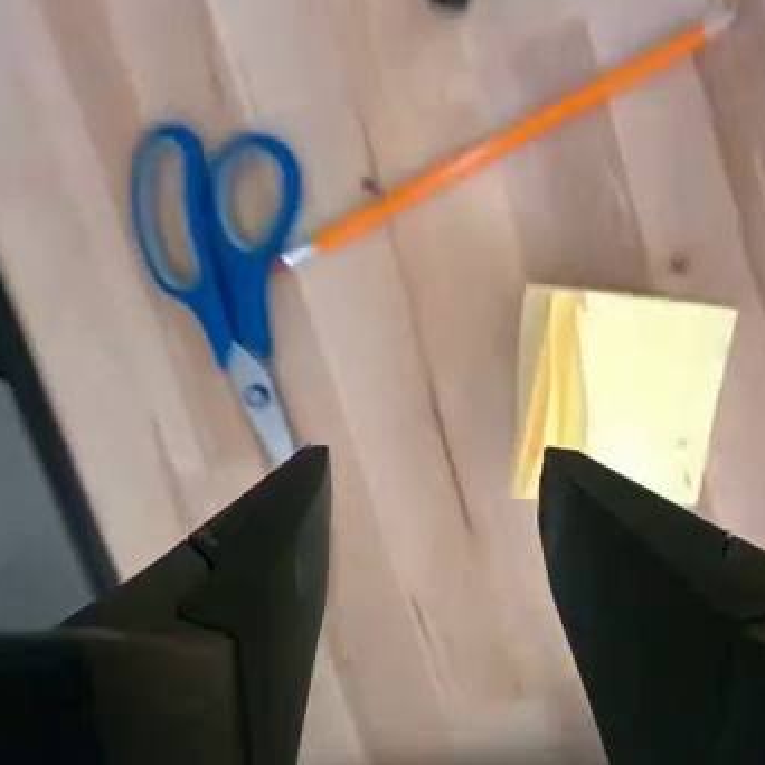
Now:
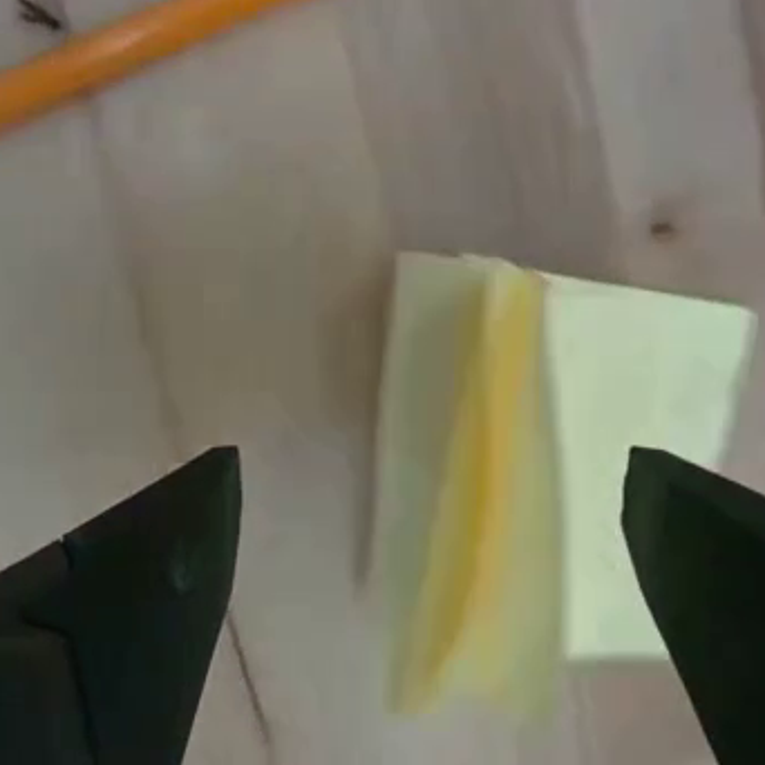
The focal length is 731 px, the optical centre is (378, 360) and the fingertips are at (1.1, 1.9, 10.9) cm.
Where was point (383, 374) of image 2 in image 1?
[521, 340]
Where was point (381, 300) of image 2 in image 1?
[520, 306]
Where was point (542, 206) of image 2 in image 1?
[606, 257]
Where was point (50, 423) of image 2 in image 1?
[372, 364]
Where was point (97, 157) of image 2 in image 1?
[393, 247]
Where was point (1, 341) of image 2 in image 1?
[354, 327]
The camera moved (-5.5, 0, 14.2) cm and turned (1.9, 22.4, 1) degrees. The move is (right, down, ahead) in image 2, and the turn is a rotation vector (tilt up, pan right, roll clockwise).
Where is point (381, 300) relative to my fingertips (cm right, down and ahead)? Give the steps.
Same point in image 1: (520, 306)
Lens distortion: small
With the camera's turn undone = (520, 306) rotated by (-1.9, -22.4, -1) degrees = (230, 331)
Parallax in x = 230 - 381 = -151 px
Pixels from centre = 230 - 378 = -148 px
Depth = (focal length × move right - pixels from centre × move ahead) / parallax = (731 × (-5.5) - (-148) × 14.2) / (-151) = (-4020.5 - (-2101.6)) / (-151) = -1918.9 / (-151) = 12.7 cm
Right of the camera = (x - centre x) × depth / focal length = (381 - 378) × 12.7 / 731 = 0.1 cm
Down from the camera = (y - centre y) × depth / focal length = (300 - 360) × 12.7 / 731 = -1.0 cm
Offset = (right, down, depth) - fingertips = (0.1, -1.0, 12.7) - (1.1, 1.9, 10.9) = (-1.0, -2.9, 1.8) cm
Is that point where the fingertips would close? no
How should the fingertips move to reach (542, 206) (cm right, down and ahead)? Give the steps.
Same point in image 1: (606, 257)
Lens distortion: small
With the camera's turn undone = (606, 257) rotated by (-1.9, -22.4, -1) degrees = (311, 284)
Parallax in x = 311 - 542 = -231 px
Pixels from centre = 311 - 378 = -67 px
Depth = (focal length × move right - pixels from centre × move ahead) / parallax = (731 × (-5.5) - (-67) × 14.2) / (-231) = (-4020.5 - (-951.4)) / (-231) = -3069.1 / (-231) = 13.3 cm
Right of the camera = (x - centre x) × depth / focal length = (542 - 378) × 13.3 / 731 = 3.0 cm
Down from the camera = (y - centre y) × depth / focal length = (206 - 360) × 13.3 / 731 = -2.8 cm
Offset = (right, down, depth) - fingertips = (3.0, -2.8, 13.3) - (1.1, 1.9, 10.9) = (1.9, -4.7, 2.4) cm
Is that point where the fingertips would close? no
